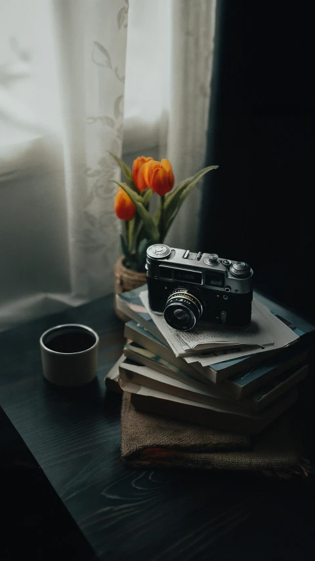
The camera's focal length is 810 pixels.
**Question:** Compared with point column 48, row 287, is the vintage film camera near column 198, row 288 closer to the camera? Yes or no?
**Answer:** yes

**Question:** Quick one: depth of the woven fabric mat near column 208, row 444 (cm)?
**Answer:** 96.2 centimeters

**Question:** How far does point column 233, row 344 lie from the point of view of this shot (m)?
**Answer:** 0.975 meters

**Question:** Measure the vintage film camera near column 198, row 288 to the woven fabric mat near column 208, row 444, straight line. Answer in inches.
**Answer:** 7.6 inches

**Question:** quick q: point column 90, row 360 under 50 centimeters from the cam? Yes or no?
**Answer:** no

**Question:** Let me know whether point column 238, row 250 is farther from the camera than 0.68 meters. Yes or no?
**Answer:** yes

